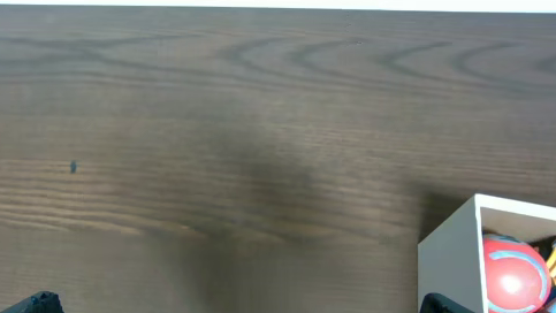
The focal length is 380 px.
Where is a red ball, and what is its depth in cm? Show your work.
Pixel: (516, 270)
Endpoints: (486, 277), (548, 272)
Apparent span = √((548 − 486)² + (277 − 272)²) = 62 px
Physical span ≈ 4.0 cm
Depth = focal length × physical span ÷ apparent span = 380 × 4.0 ÷ 62 = 24.5 cm
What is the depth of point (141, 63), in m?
0.480
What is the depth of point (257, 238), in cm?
35.7
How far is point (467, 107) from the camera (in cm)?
42.9
